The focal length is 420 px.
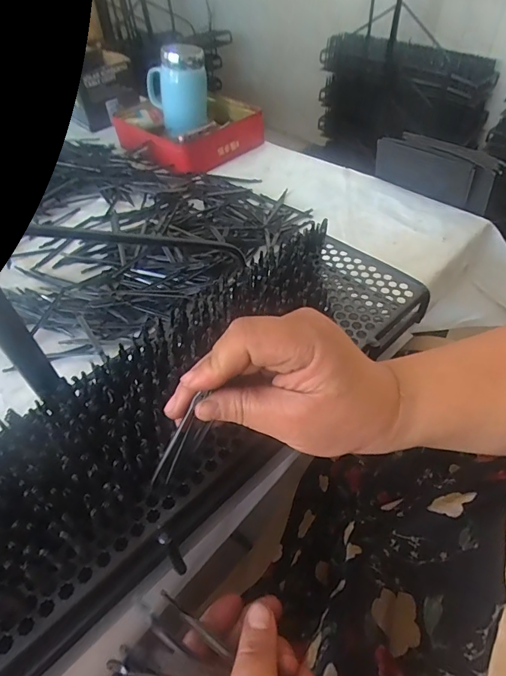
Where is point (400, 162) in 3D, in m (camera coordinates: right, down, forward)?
(0.222, -0.263, 0.628)

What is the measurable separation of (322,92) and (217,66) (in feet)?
1.77

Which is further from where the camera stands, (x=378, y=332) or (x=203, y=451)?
(x=378, y=332)

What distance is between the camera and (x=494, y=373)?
261mm

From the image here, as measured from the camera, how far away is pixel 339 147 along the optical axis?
5.476 ft

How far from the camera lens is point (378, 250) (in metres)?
0.57

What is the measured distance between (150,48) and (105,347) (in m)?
1.74

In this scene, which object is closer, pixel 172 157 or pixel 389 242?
pixel 389 242

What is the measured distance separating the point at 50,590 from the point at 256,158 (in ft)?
2.27

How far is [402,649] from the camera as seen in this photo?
0.26 m

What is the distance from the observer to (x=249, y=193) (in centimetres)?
66.9

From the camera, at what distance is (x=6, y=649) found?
22.3 centimetres

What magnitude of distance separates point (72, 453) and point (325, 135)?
5.649 feet

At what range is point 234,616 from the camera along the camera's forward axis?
0.842 feet

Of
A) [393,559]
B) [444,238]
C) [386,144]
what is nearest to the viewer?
[393,559]

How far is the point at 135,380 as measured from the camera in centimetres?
29.4

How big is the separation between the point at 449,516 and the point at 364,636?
0.325 ft

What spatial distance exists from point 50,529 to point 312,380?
0.16 m

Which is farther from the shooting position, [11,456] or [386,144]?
[386,144]

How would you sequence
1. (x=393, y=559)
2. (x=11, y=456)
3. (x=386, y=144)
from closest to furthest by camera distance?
(x=11, y=456) < (x=393, y=559) < (x=386, y=144)

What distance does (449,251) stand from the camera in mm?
551

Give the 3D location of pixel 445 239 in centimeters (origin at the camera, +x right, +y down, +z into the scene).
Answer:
(25.9, -13.1, 56.1)

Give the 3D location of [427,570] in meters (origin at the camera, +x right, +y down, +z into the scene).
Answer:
(0.119, 0.158, 0.285)
